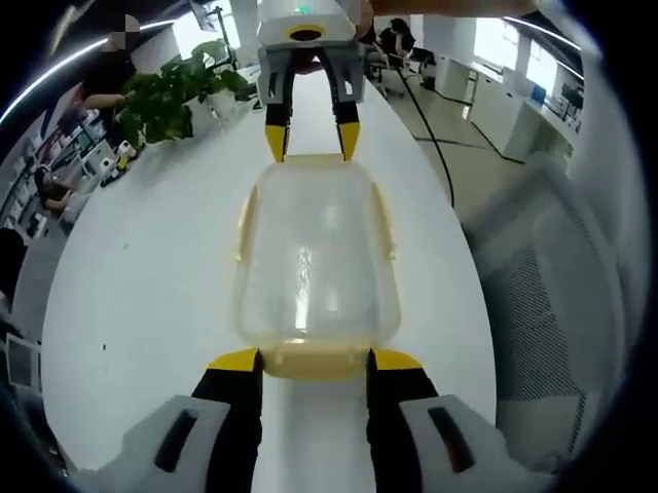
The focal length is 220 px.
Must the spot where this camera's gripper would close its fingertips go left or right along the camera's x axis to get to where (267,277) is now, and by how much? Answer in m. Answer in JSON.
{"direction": "left", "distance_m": 0.049}

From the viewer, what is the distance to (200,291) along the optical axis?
250 millimetres

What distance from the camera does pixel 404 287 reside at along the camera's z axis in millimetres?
232

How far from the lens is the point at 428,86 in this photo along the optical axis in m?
2.591

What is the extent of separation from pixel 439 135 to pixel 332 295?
7.668 feet

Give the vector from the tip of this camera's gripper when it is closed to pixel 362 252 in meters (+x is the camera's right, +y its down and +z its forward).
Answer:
(0.037, -0.047, 0.079)

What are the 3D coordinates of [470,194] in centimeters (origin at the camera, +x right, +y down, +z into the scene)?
(111.9, -41.5, 137.3)

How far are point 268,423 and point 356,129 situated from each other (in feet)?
0.996

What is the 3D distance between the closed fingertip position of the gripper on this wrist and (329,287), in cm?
6.7

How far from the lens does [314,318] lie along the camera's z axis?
6.91 inches

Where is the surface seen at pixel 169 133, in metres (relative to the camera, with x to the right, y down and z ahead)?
(-0.397, -0.294, 0.388)

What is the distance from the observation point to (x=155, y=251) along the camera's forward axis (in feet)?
0.964

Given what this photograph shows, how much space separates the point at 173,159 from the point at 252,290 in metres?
0.530

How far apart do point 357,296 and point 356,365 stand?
0.272ft

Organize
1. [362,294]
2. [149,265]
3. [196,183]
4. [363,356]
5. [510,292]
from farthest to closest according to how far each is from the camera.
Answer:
[196,183] → [149,265] → [510,292] → [362,294] → [363,356]

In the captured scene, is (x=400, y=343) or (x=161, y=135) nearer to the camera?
(x=400, y=343)

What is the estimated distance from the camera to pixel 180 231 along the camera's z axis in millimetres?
309

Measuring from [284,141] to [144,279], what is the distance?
1.022 feet

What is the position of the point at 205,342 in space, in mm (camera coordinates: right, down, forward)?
(-143, 112, 213)

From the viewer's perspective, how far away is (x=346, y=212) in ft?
0.719

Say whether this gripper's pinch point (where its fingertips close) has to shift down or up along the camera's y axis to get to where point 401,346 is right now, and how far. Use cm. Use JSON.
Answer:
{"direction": "down", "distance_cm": 5.1}

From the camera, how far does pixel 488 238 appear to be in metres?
0.242

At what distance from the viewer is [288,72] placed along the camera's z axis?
15.2 cm

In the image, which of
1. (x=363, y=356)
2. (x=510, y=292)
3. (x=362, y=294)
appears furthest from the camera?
(x=510, y=292)

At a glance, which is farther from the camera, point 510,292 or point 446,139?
point 446,139

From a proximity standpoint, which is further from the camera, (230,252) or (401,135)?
(401,135)

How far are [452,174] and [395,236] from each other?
1.663 m
